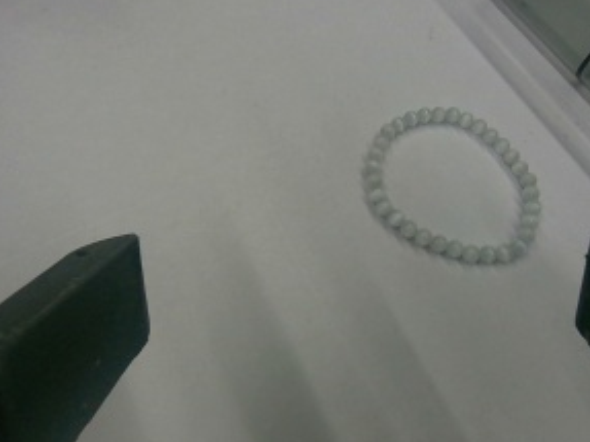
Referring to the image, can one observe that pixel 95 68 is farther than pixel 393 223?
Yes

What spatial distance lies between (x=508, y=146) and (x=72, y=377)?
163 millimetres

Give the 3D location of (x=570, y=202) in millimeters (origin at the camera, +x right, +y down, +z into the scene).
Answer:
(103, -7, 160)

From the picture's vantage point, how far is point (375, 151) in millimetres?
171

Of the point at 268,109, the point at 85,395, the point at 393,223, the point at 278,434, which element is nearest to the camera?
the point at 85,395

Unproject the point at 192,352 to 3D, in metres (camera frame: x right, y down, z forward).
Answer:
(-0.032, 0.042, 0.143)

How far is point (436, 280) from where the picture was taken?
15.0cm

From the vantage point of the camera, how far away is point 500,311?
5.70 inches

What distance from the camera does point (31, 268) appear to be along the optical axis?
156 millimetres

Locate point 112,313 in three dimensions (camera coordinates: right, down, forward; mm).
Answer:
(-32, 16, 79)

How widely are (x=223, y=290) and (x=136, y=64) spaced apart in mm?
107

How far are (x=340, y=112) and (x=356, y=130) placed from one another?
1.1cm

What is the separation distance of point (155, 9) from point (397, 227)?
14.8 centimetres

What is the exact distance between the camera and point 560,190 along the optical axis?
16.2cm

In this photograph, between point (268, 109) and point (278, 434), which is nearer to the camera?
point (278, 434)

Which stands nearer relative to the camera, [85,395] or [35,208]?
[85,395]

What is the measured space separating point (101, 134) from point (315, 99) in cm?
8.5

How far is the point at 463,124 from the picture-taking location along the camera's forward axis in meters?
0.175

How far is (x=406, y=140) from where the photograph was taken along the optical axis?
173 millimetres

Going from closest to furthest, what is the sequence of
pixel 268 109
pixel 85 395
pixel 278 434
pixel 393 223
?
pixel 85 395, pixel 278 434, pixel 393 223, pixel 268 109

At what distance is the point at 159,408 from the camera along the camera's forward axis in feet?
0.449

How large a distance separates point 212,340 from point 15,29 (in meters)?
0.165

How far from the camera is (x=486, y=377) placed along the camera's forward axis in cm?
13.7
